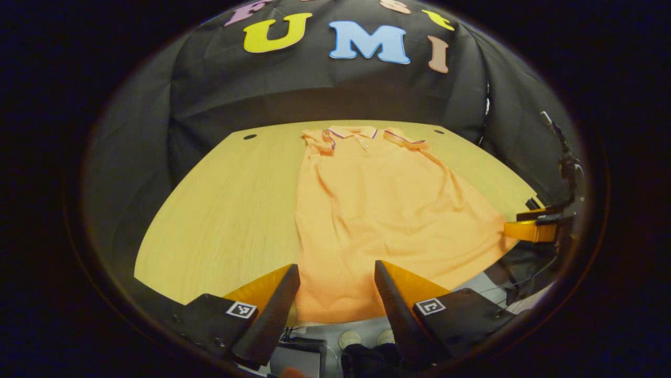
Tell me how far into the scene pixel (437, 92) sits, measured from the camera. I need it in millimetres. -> Estimated at 648 millimeters.
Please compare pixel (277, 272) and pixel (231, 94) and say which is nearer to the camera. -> Pixel (277, 272) is closer to the camera.
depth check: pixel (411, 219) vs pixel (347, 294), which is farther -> Pixel (411, 219) is further away.
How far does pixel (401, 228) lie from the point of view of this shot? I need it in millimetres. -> 227 millimeters from the camera.
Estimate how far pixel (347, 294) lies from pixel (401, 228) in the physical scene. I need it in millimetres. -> Somewhere around 130 millimeters.
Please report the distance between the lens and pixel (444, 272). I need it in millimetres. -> Approximately 164 millimeters.
